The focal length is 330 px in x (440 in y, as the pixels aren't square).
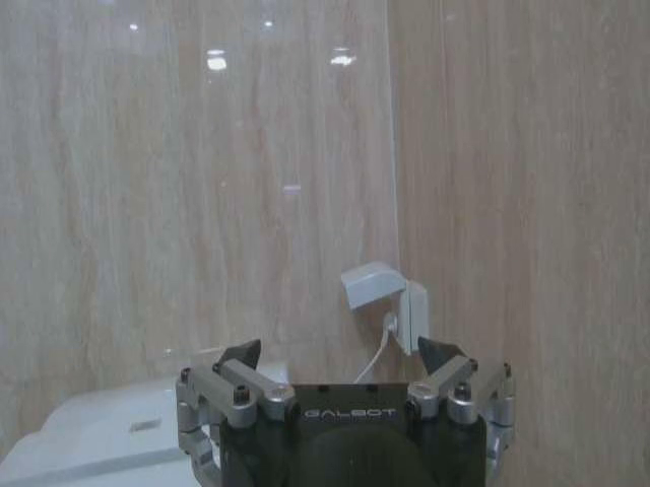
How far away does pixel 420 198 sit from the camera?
60.0cm

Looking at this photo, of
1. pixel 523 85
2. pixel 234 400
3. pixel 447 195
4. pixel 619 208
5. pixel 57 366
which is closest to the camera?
pixel 234 400

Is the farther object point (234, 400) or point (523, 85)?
point (523, 85)

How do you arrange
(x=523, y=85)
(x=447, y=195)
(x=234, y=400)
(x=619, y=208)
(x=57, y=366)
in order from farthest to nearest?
(x=57, y=366)
(x=447, y=195)
(x=523, y=85)
(x=619, y=208)
(x=234, y=400)

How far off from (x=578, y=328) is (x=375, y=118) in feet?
1.663

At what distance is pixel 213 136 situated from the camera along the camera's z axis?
662 millimetres

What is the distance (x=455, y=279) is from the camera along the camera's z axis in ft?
1.653

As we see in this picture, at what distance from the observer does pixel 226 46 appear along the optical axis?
26.05 inches

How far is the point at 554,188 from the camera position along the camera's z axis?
0.313m

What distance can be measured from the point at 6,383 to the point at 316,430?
82.5 cm

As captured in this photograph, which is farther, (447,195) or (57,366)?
(57,366)

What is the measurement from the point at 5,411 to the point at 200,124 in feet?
1.857

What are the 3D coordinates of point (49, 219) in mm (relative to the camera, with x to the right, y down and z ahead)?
(-548, -43, 637)

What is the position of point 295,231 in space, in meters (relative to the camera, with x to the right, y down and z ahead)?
(-0.068, -0.027, 0.691)

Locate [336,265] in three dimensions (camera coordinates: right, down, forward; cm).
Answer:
(2.0, 2.6, 70.2)

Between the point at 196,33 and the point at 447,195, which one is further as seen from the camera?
the point at 196,33

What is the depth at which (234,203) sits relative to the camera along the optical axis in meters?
0.675

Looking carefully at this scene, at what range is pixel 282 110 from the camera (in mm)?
680

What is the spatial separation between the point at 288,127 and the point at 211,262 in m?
0.264

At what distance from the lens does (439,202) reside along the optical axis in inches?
21.08

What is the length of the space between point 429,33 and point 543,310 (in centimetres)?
38.3

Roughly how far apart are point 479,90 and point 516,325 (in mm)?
224

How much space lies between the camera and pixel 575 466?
12.19 inches
